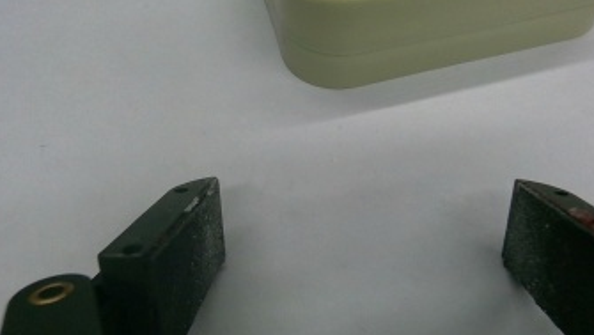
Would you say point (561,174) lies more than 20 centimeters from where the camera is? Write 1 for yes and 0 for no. 0
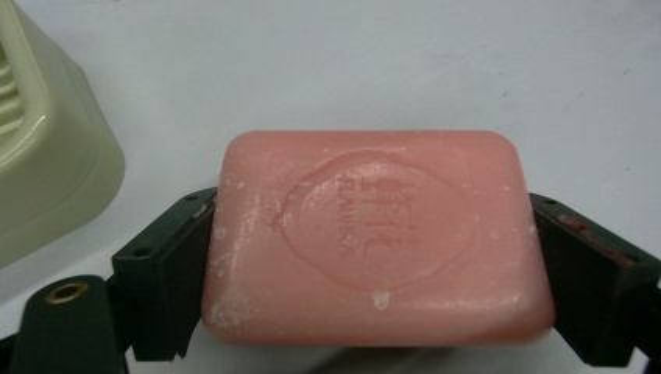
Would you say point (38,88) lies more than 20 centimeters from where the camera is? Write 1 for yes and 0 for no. 0
